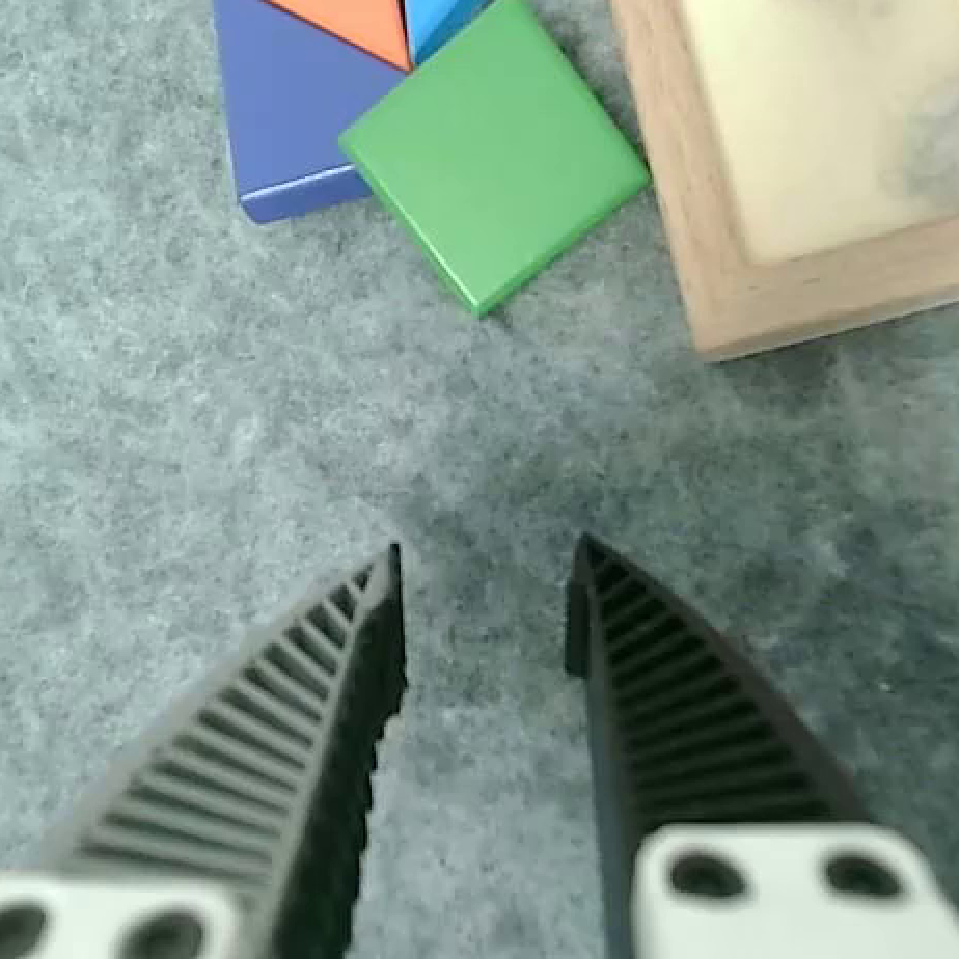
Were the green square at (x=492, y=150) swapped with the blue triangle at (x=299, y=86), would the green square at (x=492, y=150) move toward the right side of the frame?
no
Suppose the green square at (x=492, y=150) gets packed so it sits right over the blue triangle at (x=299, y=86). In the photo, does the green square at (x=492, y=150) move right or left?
left
